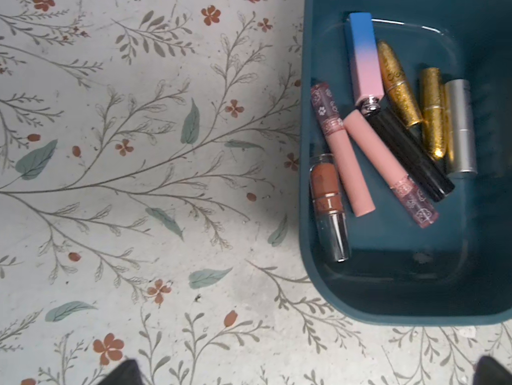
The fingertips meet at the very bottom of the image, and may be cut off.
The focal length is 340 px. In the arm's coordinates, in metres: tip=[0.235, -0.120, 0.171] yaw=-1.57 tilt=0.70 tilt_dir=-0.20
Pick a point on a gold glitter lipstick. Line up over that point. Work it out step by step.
Gold glitter lipstick: pixel (392, 74)
Where the gripper would land: (269, 305)
Gap right in the picture: about 0.096 m
Gap up in the picture: about 0.171 m
Picture right, in the arm's axes = (cos(yaw), sin(yaw)) = (cos(-1.57), sin(-1.57)) = (0.001, -1.000)
Picture up, in the arm's axes = (-sin(yaw), cos(yaw)) = (1.000, 0.001)
Move = gap right * picture right + gap up * picture up = 0.096 * (0.001, -1.000) + 0.171 * (1.000, 0.001) = (0.171, -0.096) m
Target = tip + move = (0.235, -0.120) + (0.171, -0.096) = (0.406, -0.216) m
Distance to move = sqrt(0.171^2 + (-0.096)^2) = 0.196 m
Already lined up (within 0.02 m)? 0.196 >= 0.02, so no
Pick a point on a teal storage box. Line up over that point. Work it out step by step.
Teal storage box: pixel (459, 271)
Where the gripper would land: (269, 305)
Gap right in the picture: about 0.152 m
Gap up in the picture: about 0.023 m
Picture right, in the arm's axes = (cos(yaw), sin(yaw)) = (cos(-1.57), sin(-1.57)) = (0.001, -1.000)
Picture up, in the arm's axes = (-sin(yaw), cos(yaw)) = (1.000, 0.001)
Move = gap right * picture right + gap up * picture up = 0.152 * (0.001, -1.000) + 0.023 * (1.000, 0.001) = (0.023, -0.152) m
Target = tip + move = (0.235, -0.120) + (0.023, -0.152) = (0.258, -0.272) m
Distance to move = sqrt(0.023^2 + (-0.152)^2) = 0.154 m
Already lined up (within 0.02 m)? 0.154 >= 0.02, so no
